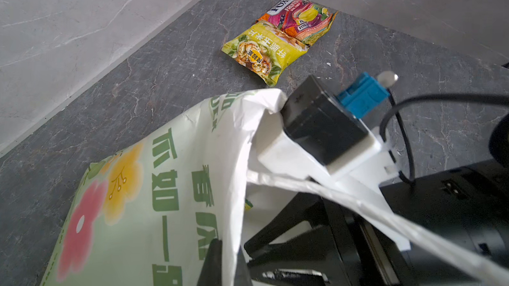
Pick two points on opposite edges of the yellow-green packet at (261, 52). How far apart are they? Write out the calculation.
Physical span ≈ 10.1 cm
Opposite edges: (249, 69), (278, 30)
Apparent span = √((278 - 249)² + (69 - 30)²) = 49 px
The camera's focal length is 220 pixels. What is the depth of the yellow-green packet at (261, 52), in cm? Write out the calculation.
Depth = focal length × physical span / apparent span = 220 × 10.1 / 49 = 45.3 cm
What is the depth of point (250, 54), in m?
0.422
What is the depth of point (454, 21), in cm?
47.9
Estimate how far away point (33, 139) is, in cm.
39.4
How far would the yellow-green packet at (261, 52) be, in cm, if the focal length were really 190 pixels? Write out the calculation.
Depth = focal length × physical span / apparent span = 190 × 10.1 / 49 = 39.2 cm
